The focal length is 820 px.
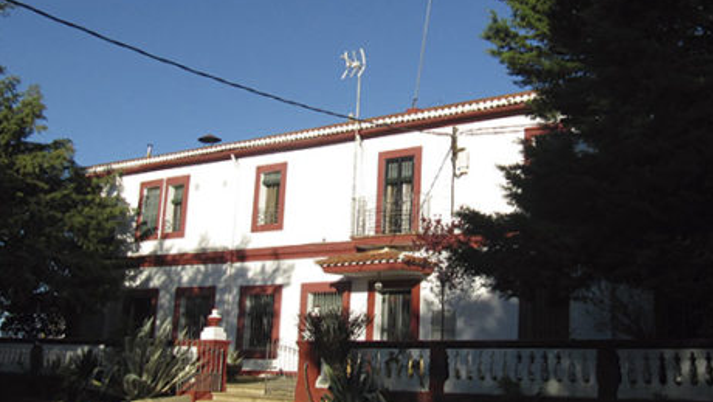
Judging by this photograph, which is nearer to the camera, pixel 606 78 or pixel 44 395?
pixel 606 78

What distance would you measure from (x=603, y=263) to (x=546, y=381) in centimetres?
222

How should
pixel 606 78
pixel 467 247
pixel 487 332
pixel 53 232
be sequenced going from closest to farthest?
pixel 606 78 → pixel 467 247 → pixel 487 332 → pixel 53 232

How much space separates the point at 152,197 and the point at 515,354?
53.6 ft

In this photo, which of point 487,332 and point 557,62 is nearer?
point 557,62

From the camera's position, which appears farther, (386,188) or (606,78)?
(386,188)

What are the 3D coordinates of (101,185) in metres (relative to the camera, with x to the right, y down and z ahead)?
(-6.99, -0.44, 23.31)

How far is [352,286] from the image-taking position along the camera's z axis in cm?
1978

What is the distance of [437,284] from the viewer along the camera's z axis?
18055 millimetres

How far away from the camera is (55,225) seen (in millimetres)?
20752

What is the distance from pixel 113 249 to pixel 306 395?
39.9 ft

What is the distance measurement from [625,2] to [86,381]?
12115 millimetres

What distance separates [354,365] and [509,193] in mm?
3574

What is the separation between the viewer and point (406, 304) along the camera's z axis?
19.0 m

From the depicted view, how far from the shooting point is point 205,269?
23.1 meters

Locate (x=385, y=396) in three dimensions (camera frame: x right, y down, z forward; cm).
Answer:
(44, 290, 1233)

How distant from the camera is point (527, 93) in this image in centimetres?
1715

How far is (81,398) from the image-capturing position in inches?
640

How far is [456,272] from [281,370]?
22.4 feet

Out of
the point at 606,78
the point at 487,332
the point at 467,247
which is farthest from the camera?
the point at 487,332

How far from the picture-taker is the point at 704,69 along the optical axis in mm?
8509

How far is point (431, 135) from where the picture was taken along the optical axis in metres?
19.0

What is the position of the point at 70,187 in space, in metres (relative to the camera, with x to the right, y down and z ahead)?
(-7.33, -0.37, 21.85)
